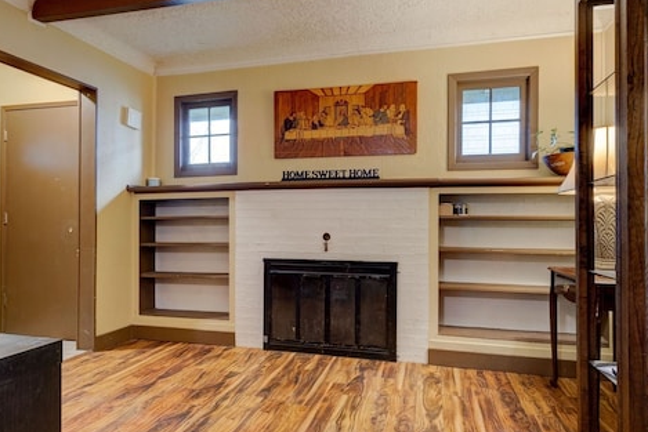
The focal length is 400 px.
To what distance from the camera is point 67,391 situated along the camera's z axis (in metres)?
2.55

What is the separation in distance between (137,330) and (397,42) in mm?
3450

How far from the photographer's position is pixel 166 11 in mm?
3028

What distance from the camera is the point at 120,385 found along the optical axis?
8.65ft

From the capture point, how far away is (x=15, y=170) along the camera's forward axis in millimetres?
3626

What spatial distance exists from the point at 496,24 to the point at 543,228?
1647 millimetres

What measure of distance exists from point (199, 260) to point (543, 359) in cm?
299

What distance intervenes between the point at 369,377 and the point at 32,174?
11.0ft

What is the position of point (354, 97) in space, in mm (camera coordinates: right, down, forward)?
(266, -1037, 3513)

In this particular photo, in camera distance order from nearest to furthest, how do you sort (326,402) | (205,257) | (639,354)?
1. (639,354)
2. (326,402)
3. (205,257)

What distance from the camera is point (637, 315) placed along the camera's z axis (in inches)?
49.1

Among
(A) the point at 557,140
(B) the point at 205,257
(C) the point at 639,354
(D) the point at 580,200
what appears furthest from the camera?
(B) the point at 205,257

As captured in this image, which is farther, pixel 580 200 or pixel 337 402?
pixel 337 402

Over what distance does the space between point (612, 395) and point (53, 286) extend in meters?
4.28

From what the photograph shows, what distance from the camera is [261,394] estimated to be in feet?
8.27

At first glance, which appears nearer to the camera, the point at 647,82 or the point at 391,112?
the point at 647,82

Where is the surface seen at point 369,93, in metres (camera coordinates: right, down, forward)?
(0.39, -1.06, 3.47)

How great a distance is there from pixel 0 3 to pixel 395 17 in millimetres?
2685

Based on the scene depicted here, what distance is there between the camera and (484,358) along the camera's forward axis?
295 cm

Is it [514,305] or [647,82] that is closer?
[647,82]

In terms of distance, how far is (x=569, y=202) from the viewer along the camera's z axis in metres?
3.05

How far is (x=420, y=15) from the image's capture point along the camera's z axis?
3.04 metres

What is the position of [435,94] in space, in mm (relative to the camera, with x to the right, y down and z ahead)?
(934, -1014, 3353)
